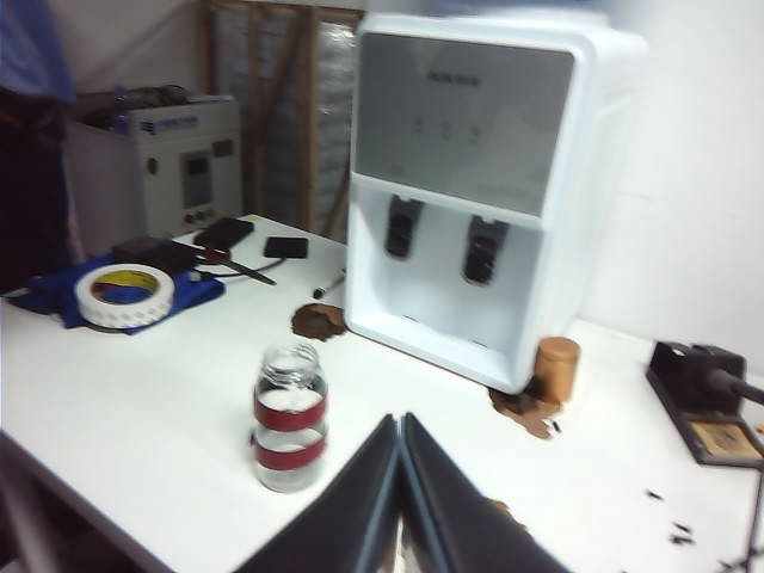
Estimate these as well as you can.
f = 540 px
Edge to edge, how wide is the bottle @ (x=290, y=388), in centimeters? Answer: Probably around 5.6 cm.
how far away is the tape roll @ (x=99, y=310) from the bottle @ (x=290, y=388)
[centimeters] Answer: Around 36.8 cm.
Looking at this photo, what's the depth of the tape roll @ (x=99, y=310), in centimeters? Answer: Somewhere near 67.8 cm.
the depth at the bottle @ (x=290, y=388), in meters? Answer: 0.443 m from the camera.
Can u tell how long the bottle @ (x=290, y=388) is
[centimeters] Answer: close to 13.3 cm
